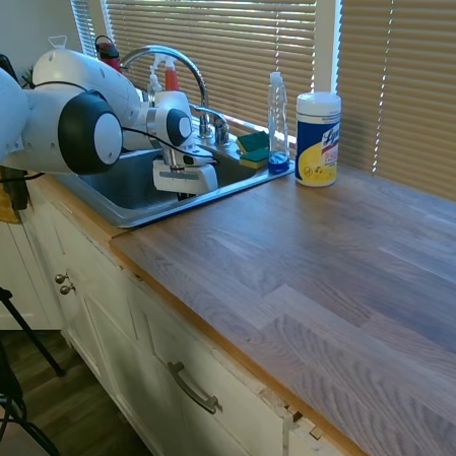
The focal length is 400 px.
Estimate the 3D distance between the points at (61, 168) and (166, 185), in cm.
55.5
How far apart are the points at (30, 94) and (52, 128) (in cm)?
6.2
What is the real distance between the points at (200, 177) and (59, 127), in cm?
51.4
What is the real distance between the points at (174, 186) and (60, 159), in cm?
55.3
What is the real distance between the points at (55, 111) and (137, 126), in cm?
39.7
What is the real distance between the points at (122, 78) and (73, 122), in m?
0.208
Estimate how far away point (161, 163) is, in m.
1.064
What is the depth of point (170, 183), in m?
1.072
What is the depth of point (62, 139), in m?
0.500
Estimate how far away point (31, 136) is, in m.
0.502
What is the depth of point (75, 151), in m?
0.508
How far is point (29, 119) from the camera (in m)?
0.499
